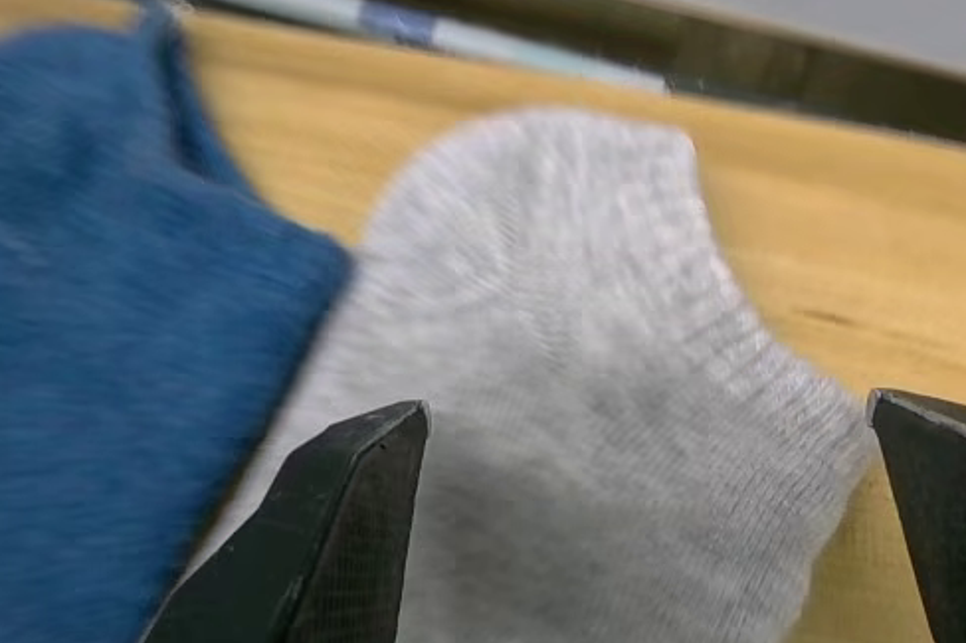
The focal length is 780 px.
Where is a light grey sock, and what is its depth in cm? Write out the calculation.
Position in the image: (642, 471)
Endpoints: (304, 378), (802, 597)
Size in pixels = √((802 - 304)² + (597 - 378)²) = 544 px
Physical size ≈ 7.8 cm
Distance from the camera = focal length × physical size / size in pixels = 780 × 7.8 / 544 = 11.2 cm
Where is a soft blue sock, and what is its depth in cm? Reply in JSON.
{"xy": [135, 303], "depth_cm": 11.5}
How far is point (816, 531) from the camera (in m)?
0.10
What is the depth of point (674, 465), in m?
0.11
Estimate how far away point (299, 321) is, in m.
0.12
